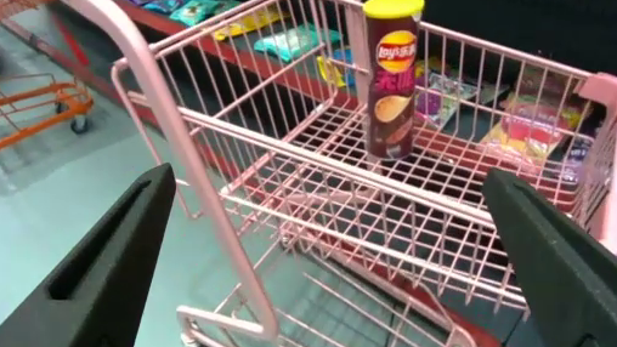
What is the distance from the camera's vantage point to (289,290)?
0.985m

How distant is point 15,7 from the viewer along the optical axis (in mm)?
1263

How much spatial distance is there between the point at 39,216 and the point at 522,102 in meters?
1.379

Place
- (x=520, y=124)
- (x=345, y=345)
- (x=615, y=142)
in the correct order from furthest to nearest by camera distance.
(x=345, y=345) > (x=520, y=124) > (x=615, y=142)

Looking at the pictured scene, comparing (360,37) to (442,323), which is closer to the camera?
(360,37)

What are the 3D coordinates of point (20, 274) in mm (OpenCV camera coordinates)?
(-817, 288, 1077)

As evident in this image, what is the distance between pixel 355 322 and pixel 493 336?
30.4 centimetres

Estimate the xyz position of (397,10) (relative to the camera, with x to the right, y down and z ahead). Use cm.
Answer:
(9.8, -17.8, 44.0)

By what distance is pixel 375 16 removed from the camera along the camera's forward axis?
44.5 cm

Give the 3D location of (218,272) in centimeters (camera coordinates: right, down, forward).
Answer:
(-24.5, 27.1, 105.0)

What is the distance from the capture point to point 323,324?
36.18 inches

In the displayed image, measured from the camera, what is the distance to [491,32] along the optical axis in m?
0.851

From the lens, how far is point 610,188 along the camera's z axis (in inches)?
14.08

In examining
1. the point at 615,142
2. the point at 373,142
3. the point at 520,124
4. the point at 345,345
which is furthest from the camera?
the point at 345,345

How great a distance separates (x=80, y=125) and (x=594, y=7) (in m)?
1.634

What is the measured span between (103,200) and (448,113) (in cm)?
110.4

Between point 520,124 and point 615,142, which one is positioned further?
point 520,124

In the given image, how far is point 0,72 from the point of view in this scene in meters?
1.938

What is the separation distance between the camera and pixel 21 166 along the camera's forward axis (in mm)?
1408

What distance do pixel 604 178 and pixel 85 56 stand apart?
2.047m

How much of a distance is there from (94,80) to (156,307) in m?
1.187

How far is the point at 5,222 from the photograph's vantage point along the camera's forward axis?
121.9cm

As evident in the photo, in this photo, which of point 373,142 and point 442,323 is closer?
point 373,142
